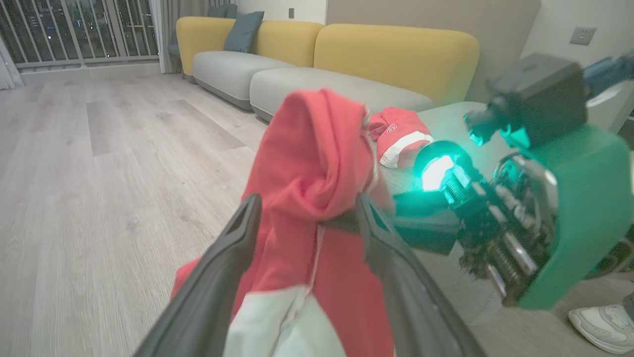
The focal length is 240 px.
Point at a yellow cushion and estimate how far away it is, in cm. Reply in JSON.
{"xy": [421, 60], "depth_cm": 140.9}
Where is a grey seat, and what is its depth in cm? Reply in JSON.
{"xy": [274, 82], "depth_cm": 161.3}
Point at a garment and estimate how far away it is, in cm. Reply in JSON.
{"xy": [399, 132], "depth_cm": 60.1}
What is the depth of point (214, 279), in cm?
6.8
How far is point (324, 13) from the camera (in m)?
2.377
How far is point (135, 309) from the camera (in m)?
0.610
